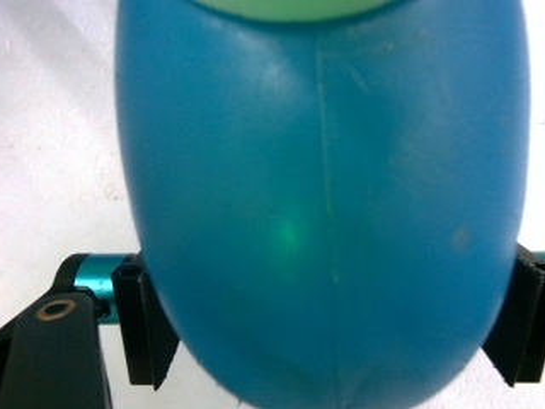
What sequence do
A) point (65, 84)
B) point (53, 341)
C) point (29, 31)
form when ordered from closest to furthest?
point (53, 341) < point (65, 84) < point (29, 31)

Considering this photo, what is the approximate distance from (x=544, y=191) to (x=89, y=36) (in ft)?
1.026

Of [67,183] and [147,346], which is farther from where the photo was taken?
[67,183]

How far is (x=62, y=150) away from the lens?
23.9 centimetres

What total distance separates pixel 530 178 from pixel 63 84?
11.84 inches

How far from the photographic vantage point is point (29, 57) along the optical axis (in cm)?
27.0

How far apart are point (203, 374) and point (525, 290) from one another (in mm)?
155

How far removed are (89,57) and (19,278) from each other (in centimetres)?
15.7

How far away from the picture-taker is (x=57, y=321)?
6.4 centimetres

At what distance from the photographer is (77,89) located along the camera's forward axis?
0.255 meters

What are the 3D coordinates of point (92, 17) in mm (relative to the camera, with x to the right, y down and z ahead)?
(-134, -139, 276)

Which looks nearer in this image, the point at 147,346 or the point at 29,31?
the point at 147,346

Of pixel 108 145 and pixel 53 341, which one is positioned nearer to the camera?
pixel 53 341

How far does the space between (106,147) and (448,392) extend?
23.5 cm

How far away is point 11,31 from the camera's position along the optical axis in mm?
281

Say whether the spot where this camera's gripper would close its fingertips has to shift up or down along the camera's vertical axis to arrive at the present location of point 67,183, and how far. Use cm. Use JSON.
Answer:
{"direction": "up", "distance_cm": 2.0}

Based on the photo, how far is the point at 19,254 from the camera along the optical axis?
0.716ft

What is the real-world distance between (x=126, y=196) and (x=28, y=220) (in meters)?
0.062

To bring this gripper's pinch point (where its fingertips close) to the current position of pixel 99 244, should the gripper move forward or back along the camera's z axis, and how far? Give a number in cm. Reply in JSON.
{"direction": "forward", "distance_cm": 10.2}

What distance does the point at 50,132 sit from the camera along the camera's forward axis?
0.245 meters

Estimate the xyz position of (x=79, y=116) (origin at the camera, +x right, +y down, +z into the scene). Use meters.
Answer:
(-0.128, -0.058, 0.247)

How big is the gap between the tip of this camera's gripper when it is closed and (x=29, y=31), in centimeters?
28.9

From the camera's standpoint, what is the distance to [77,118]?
0.247 m

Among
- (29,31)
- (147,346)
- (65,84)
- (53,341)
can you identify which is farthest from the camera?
(29,31)

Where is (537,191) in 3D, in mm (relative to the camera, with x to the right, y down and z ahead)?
(144, -7, 198)

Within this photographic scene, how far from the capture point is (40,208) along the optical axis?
227mm

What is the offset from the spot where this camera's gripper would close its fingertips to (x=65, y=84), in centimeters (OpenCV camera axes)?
(-15.4, -9.0, 14.5)
